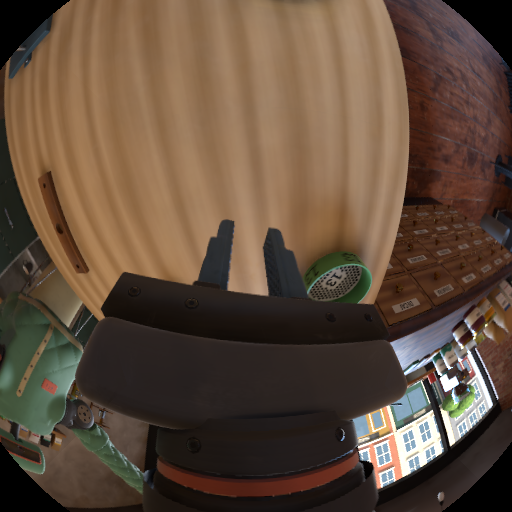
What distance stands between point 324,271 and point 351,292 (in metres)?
0.108

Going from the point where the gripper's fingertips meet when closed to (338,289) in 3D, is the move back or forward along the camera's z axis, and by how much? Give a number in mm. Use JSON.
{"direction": "forward", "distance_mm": 149}

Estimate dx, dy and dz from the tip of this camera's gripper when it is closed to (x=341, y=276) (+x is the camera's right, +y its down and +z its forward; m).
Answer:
(0.142, 0.050, 0.132)

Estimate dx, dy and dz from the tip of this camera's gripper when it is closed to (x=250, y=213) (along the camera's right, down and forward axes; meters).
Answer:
(-0.001, -0.034, 0.074)

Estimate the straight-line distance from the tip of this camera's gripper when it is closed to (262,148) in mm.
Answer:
103

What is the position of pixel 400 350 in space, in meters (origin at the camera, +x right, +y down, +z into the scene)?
(0.390, 0.255, 0.365)

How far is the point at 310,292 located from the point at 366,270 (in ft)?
0.321

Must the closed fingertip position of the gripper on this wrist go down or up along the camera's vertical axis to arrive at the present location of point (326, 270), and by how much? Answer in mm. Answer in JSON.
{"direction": "down", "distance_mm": 36}

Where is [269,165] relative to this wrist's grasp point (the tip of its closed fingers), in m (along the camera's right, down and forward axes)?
(0.020, -0.082, 0.041)

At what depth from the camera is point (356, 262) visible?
23.5cm

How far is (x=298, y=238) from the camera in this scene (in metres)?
0.249

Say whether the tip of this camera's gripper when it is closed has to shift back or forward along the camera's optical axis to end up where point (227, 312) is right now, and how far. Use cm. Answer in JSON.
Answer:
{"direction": "back", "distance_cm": 9.3}

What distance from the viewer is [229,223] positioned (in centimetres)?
13.6

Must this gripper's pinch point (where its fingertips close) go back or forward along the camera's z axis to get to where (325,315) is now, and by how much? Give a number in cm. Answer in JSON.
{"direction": "back", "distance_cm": 8.5}

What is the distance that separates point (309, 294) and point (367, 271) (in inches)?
4.05

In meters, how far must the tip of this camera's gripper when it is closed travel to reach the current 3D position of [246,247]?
0.103

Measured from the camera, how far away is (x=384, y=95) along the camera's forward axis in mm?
132

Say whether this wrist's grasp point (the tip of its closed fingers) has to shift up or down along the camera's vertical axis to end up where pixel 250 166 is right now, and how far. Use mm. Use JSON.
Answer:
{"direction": "up", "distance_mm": 81}

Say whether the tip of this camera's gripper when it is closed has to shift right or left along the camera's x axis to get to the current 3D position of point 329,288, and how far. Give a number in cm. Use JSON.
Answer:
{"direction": "right", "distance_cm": 12.7}

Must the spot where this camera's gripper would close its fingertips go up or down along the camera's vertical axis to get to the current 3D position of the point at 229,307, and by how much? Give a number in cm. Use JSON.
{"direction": "down", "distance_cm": 3.4}
